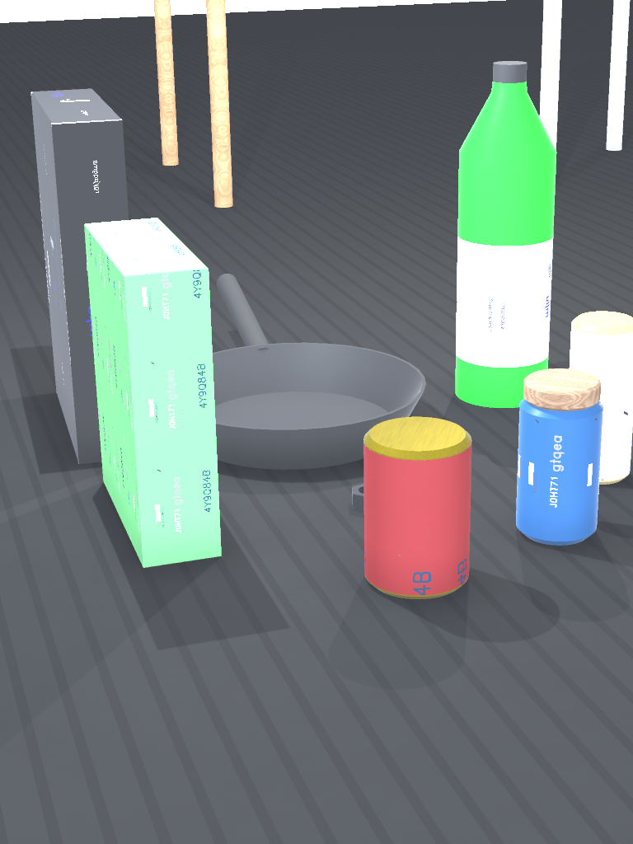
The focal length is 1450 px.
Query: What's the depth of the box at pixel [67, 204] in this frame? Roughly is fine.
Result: 117 centimetres
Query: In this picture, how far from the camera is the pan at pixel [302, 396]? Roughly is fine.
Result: 139 centimetres
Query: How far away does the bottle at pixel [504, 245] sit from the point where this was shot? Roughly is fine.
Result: 130 centimetres
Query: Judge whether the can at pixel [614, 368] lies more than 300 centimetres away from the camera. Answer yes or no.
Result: no
